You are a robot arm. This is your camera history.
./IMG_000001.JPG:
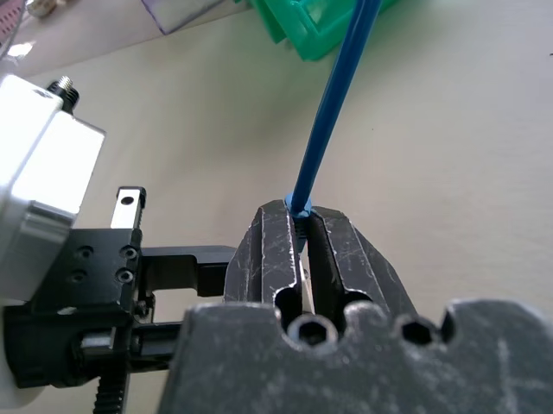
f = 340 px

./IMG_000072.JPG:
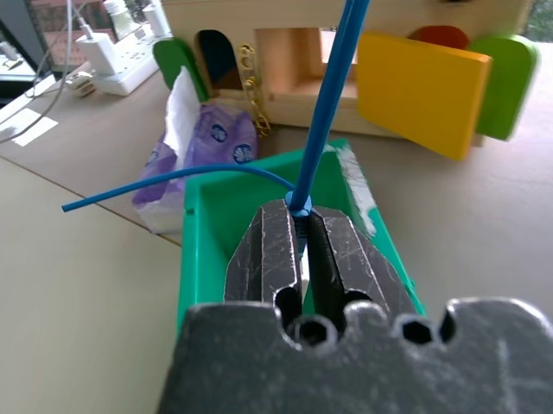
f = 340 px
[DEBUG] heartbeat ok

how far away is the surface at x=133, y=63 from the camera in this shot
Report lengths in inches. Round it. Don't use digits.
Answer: Twenty-two inches.
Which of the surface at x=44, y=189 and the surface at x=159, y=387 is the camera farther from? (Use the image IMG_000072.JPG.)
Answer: The surface at x=44, y=189.
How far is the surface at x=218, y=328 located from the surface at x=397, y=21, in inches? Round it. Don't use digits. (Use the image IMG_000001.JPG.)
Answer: Nine inches.
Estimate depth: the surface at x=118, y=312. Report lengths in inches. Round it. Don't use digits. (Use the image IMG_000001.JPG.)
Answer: Four inches.
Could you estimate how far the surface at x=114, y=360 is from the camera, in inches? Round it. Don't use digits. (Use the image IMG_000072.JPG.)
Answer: Ten inches.
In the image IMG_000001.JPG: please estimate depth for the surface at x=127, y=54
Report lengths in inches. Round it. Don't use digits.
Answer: Fifteen inches.
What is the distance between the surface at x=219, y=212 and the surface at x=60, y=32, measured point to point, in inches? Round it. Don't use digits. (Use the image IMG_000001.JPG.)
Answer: Twenty-one inches.
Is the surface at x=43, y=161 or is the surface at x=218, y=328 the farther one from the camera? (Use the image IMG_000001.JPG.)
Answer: The surface at x=43, y=161.
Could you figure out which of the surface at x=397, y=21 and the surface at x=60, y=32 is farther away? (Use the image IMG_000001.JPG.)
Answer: The surface at x=60, y=32.
